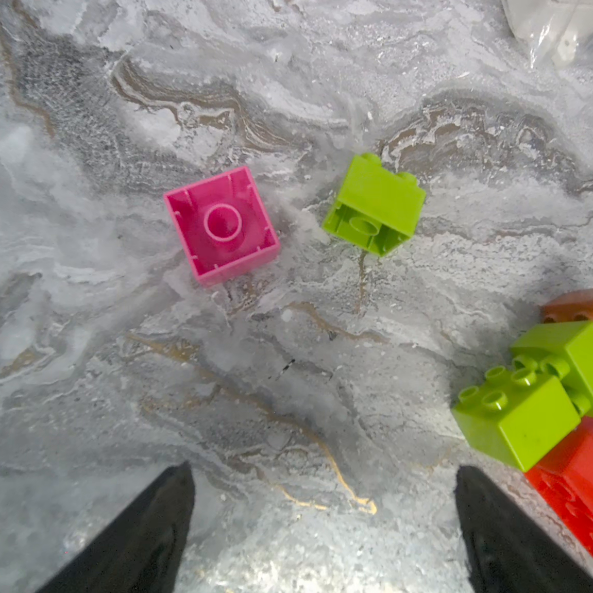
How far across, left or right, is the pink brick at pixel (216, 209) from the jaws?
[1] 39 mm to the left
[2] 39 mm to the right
1
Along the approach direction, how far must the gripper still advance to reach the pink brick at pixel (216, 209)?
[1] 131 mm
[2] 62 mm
2
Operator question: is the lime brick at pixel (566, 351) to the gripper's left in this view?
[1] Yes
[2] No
2
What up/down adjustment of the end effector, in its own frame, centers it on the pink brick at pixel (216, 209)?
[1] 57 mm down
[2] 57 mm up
2
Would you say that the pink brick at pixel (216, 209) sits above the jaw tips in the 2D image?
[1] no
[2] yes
2
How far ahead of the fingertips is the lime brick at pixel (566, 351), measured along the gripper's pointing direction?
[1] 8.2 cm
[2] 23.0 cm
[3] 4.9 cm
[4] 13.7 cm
3
